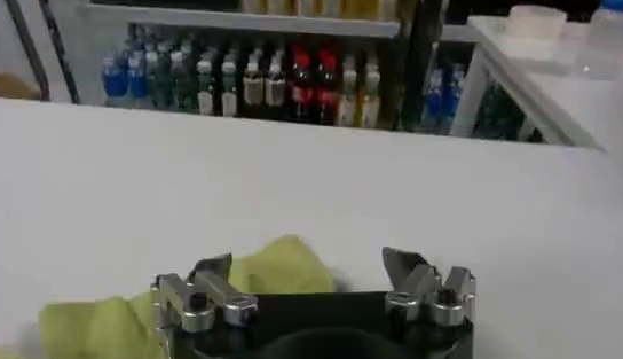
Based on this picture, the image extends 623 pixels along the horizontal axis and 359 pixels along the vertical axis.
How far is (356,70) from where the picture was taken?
1.15m

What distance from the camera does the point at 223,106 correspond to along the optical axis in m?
1.15

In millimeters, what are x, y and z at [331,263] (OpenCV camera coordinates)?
(13, 55, 251)

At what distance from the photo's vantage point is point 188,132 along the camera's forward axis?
374mm

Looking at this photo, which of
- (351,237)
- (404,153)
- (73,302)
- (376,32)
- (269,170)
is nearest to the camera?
(73,302)

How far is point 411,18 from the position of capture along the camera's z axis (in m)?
0.91

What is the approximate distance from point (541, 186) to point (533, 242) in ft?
0.27

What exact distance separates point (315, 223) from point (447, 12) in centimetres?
90.4

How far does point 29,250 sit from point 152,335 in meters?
0.12

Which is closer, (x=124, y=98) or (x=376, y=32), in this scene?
(x=376, y=32)

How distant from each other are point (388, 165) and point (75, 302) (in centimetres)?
26.0

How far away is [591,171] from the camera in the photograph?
0.36 metres

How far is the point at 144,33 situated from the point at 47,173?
1137mm

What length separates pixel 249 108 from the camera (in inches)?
45.88

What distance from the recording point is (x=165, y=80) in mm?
1121

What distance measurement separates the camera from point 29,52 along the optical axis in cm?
170.0

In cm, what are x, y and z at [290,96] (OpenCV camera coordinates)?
(-6.5, -24.9, 114.8)

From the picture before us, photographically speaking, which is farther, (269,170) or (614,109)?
(614,109)

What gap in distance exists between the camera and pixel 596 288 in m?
0.25

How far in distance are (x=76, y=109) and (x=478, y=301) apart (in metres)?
0.42

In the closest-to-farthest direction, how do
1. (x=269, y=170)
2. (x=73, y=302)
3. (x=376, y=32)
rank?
(x=73, y=302) < (x=269, y=170) < (x=376, y=32)

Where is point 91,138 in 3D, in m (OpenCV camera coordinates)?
(-0.212, -0.040, 0.356)
